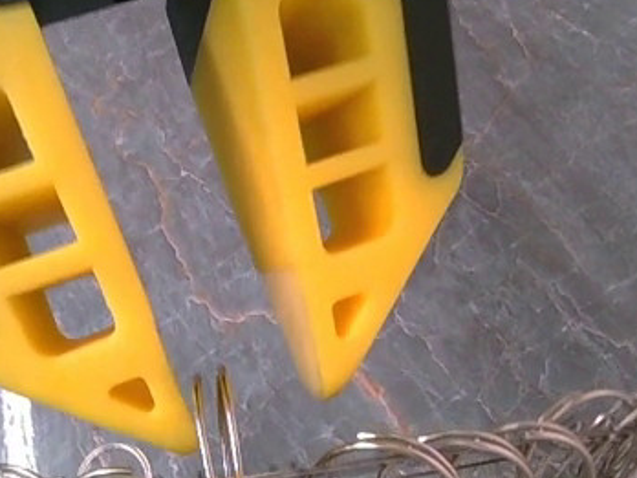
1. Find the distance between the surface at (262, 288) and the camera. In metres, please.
approximately 0.313 m
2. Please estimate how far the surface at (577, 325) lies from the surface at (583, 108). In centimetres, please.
approximately 11.4 cm
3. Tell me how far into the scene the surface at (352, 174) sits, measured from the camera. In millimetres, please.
approximately 95 mm
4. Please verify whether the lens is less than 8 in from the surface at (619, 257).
no
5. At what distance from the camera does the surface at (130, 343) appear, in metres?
approximately 0.089 m
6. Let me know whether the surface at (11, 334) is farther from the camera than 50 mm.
yes
